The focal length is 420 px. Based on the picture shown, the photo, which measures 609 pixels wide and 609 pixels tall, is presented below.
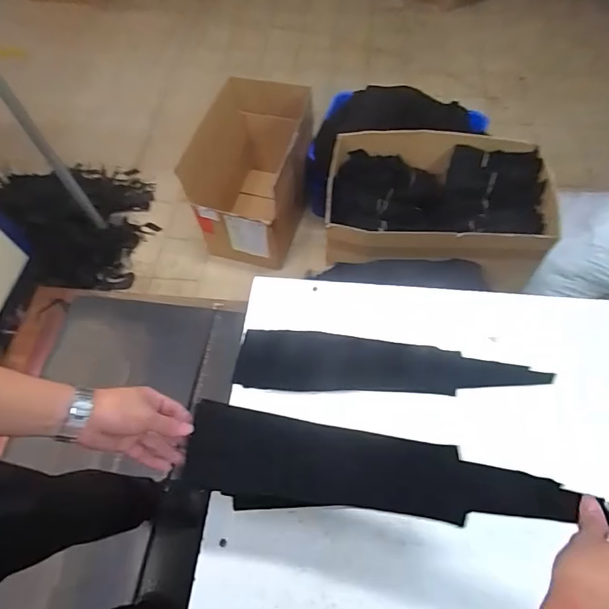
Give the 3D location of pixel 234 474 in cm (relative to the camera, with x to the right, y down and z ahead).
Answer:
(-8.6, 20.9, 52.2)

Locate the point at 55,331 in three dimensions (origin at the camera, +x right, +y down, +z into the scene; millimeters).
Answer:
(-858, 95, 1466)

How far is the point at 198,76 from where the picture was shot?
2484 mm

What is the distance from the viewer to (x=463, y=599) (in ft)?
1.785

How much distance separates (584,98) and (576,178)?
0.382 m

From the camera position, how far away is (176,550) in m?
1.156

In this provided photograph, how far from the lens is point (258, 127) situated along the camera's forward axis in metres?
1.723

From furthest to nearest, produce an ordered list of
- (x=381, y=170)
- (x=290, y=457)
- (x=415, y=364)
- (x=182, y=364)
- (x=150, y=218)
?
(x=150, y=218), (x=182, y=364), (x=381, y=170), (x=415, y=364), (x=290, y=457)

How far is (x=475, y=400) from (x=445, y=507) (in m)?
0.216

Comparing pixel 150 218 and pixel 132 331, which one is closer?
pixel 132 331

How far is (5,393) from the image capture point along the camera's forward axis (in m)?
0.419

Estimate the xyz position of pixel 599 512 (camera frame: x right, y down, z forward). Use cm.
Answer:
(27.9, 19.7, 40.2)

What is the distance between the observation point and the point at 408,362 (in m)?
0.696

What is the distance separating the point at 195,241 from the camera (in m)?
1.783

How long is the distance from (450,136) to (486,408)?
34.45 inches

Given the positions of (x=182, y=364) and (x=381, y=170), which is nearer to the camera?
(x=381, y=170)

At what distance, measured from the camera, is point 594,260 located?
1.305 m

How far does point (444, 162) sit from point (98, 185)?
1684 millimetres

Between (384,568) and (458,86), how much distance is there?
1.848 meters

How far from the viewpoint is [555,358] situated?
671 millimetres

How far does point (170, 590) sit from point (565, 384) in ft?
3.513

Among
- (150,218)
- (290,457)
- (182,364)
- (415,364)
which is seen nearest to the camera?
(290,457)

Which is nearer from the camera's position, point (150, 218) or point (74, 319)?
point (74, 319)
